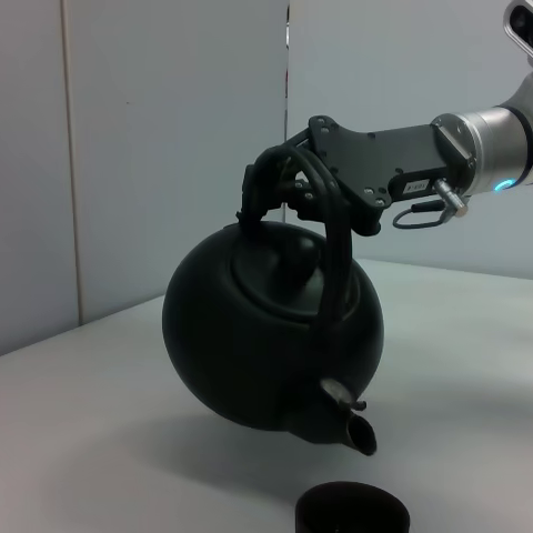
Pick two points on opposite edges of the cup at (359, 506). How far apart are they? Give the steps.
Physical span: about 4.7 cm
Opposite edges: (295, 506), (404, 506)
Span in pixels = 404 - 295 = 109 px
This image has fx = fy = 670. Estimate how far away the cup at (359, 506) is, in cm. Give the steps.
Distance = focal length * physical span / span in pixels = 670 * 4.7 / 109 = 28.9 cm
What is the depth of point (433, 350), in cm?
58.5
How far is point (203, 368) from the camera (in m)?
0.336
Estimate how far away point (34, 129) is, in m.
0.567
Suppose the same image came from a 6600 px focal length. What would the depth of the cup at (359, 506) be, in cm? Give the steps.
Distance = focal length * physical span / span in pixels = 6600 * 4.7 / 109 = 284.6 cm
